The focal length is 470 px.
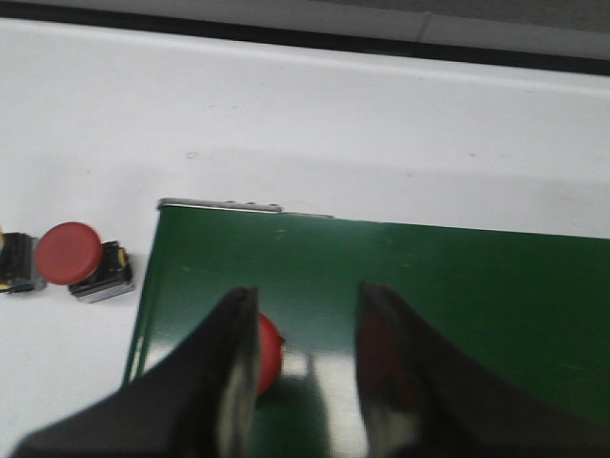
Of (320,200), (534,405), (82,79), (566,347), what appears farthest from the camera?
(82,79)

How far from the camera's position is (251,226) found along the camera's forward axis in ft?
0.950

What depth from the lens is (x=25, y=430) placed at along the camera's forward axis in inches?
12.21

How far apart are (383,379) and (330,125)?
31.7 cm

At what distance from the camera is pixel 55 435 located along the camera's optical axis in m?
0.060

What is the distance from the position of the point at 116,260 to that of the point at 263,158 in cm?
13.8

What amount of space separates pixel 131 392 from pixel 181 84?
0.367 m

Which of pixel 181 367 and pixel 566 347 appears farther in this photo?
pixel 566 347

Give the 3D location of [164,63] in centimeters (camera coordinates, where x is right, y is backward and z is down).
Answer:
(-12.3, -41.0, -12.6)

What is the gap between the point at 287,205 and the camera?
0.369 m

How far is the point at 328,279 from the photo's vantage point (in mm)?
280

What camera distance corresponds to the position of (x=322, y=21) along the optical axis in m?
0.394

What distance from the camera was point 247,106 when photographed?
0.398 m

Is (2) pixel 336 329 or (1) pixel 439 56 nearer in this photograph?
(2) pixel 336 329

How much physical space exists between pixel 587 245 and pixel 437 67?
0.664 ft

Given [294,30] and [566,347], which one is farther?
[294,30]

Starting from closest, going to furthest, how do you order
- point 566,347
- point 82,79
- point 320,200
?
point 566,347
point 320,200
point 82,79

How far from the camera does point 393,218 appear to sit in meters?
0.367

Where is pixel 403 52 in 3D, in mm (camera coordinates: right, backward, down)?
(87, -419, -138)

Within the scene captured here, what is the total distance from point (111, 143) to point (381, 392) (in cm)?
34.9

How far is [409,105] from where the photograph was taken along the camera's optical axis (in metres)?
0.403

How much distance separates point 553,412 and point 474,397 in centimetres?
1.0

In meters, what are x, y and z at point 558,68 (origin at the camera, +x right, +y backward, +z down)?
(0.222, -0.415, -0.123)
